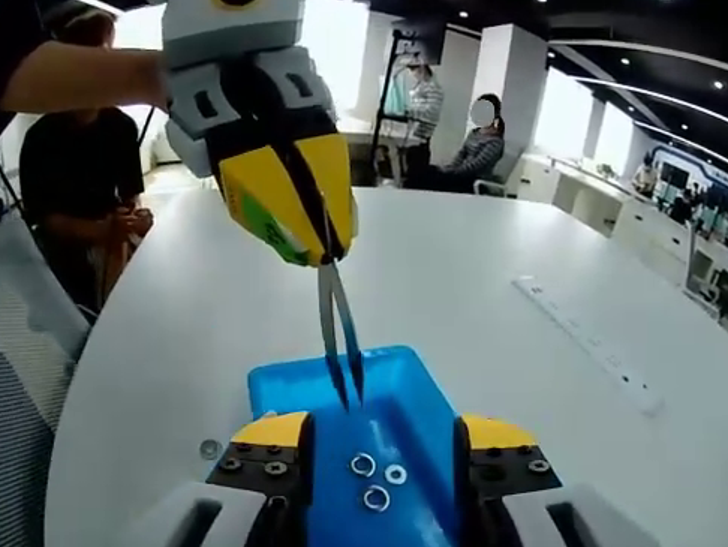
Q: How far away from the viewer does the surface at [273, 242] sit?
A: 10.7 centimetres
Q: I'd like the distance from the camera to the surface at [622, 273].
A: 55.8 centimetres
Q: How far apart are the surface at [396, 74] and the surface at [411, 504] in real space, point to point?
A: 204.5 centimetres
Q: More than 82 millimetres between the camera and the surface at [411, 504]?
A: yep
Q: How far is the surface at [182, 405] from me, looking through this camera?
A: 21.0 centimetres
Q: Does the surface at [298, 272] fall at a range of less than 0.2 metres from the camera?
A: nope
